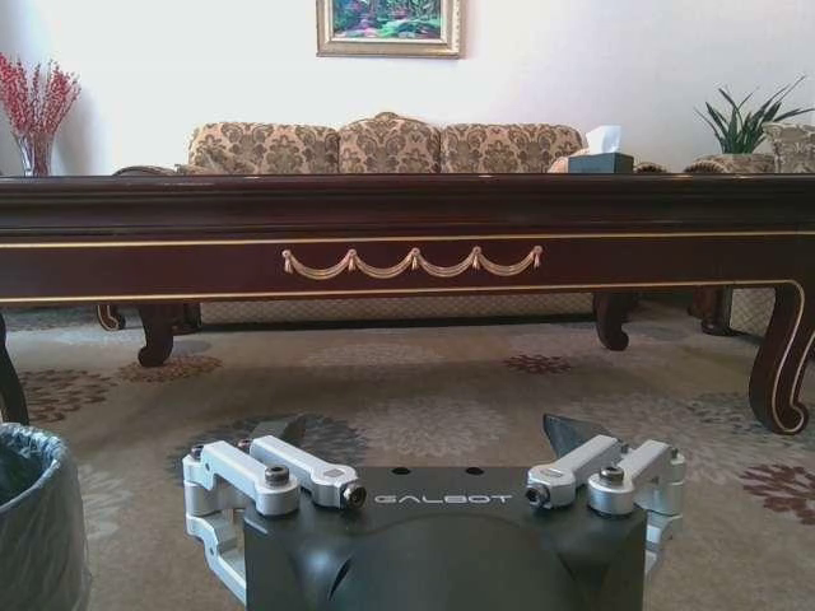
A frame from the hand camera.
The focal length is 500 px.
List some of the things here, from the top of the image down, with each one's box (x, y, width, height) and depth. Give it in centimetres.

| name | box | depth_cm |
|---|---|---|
| gold framed painting | [316, 0, 150, 59] | 272.7 |
| red berry branch | [0, 53, 80, 112] | 251.7 |
| green potted plant | [697, 76, 118, 96] | 275.7 |
| floral patterned sofa | [117, 112, 475, 213] | 255.2 |
| glass vase | [15, 134, 38, 43] | 251.6 |
| tissue box | [568, 153, 66, 20] | 119.6 |
| beige floral carpet | [6, 306, 809, 305] | 124.9 |
| gray trash can | [0, 424, 90, 187] | 33.3 |

